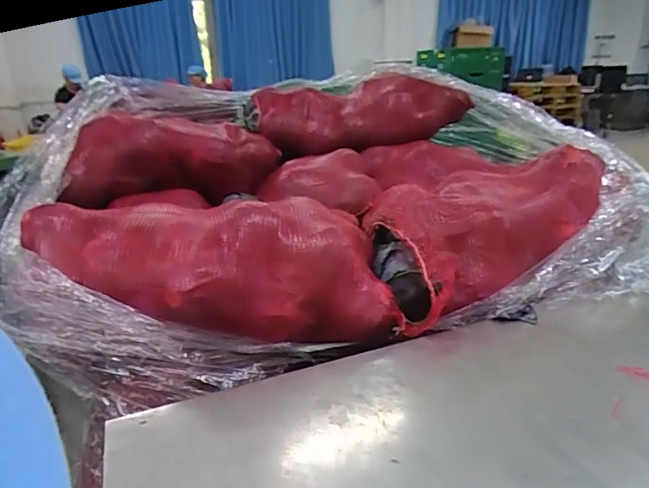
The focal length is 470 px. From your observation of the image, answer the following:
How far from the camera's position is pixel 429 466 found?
562mm

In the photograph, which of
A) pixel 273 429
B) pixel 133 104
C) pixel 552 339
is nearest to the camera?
pixel 273 429

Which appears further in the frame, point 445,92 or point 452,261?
point 445,92

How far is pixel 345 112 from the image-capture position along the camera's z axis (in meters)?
1.484

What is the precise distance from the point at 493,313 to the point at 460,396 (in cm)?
26.5

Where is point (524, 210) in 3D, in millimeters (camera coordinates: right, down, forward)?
(424, -72, 993)

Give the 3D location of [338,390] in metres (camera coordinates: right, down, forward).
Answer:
(0.021, 0.217, 0.695)

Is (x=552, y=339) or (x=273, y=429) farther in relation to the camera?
(x=552, y=339)

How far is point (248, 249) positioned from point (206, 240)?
83 millimetres

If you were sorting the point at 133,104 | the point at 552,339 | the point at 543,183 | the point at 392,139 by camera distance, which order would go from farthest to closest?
the point at 392,139, the point at 133,104, the point at 543,183, the point at 552,339

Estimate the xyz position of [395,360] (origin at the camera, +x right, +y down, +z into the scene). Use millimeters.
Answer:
(116, 189, 762)

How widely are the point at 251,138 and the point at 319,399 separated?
94.0cm

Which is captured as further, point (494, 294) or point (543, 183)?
point (543, 183)

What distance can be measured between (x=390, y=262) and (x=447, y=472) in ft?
1.500

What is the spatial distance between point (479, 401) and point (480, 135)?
1172 millimetres

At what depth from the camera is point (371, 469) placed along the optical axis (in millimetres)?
568

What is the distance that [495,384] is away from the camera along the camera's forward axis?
27.39 inches

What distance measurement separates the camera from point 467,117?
64.09 inches

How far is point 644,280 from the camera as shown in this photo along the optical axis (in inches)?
38.84

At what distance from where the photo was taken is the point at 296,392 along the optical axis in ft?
2.292

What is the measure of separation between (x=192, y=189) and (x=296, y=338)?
70.9cm

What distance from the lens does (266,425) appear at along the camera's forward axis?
0.635 metres

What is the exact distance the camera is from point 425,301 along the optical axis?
907mm
